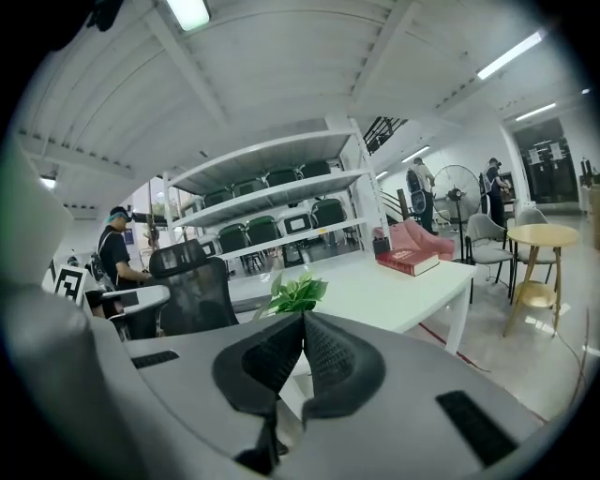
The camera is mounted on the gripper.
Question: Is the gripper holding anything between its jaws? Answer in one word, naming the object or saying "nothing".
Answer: Nothing

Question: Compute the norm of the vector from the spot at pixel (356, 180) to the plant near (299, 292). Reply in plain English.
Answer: Straight-line distance, the spot at pixel (356, 180) to the plant near (299, 292): 1.56 meters.

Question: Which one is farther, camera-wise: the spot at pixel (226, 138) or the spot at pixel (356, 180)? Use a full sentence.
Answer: Depth comparison of the spot at pixel (226, 138) and the spot at pixel (356, 180): the farther is the spot at pixel (226, 138).

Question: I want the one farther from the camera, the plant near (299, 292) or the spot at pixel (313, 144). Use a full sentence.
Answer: Out of the plant near (299, 292) and the spot at pixel (313, 144), the one further from the camera is the spot at pixel (313, 144).

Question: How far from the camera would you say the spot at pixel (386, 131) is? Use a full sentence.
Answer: The distance between the lens and the spot at pixel (386, 131) is 3.73 meters.

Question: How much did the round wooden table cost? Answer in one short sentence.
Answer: The photo can't show what the table cost.

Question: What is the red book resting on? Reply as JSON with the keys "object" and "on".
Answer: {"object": "red book", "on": "white table"}

